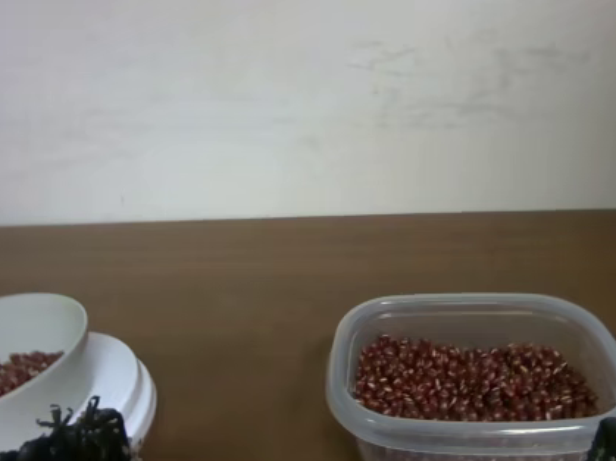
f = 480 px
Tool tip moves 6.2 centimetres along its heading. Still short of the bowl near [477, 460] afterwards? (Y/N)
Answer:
Y.
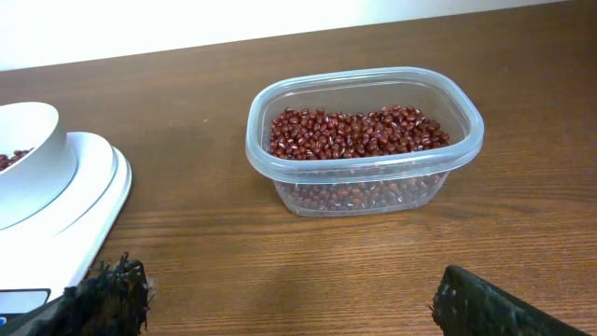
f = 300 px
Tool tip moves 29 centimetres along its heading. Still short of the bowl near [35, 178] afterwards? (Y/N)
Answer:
N.
